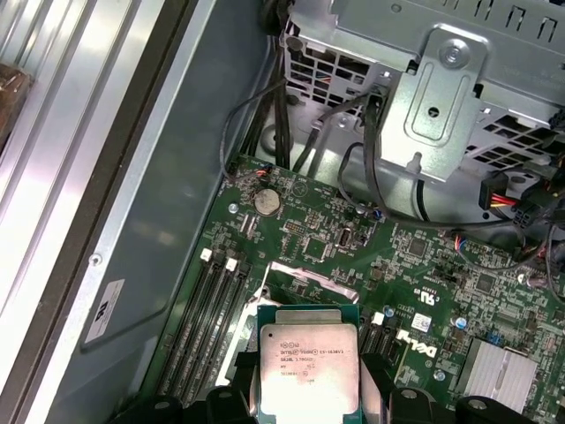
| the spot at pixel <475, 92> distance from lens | 0.202 m |
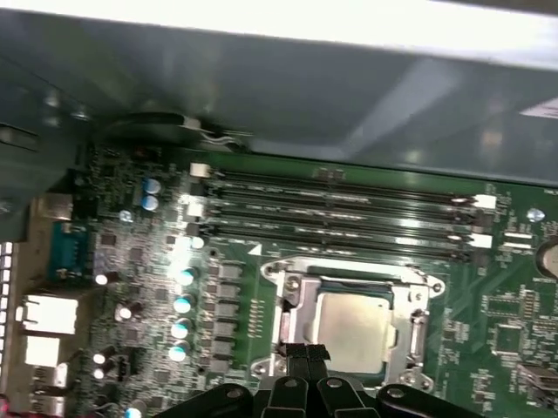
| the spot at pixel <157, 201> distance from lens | 0.182 m |
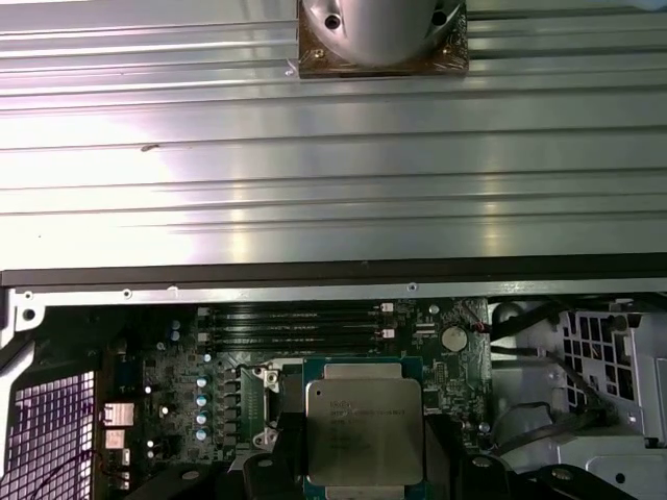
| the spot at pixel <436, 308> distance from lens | 0.339 m |
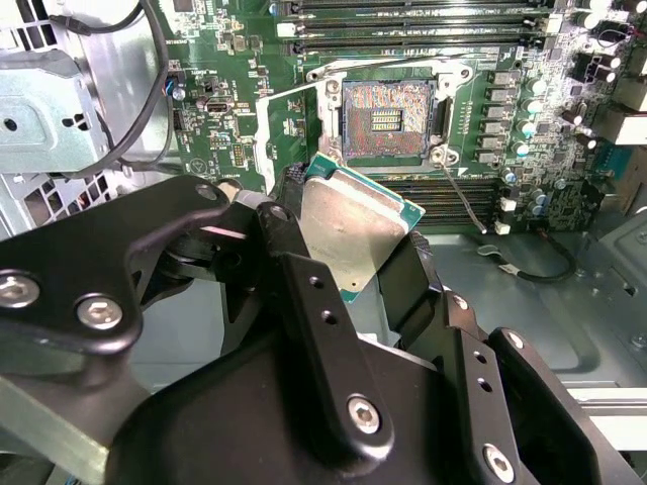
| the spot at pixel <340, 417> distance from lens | 0.062 m |
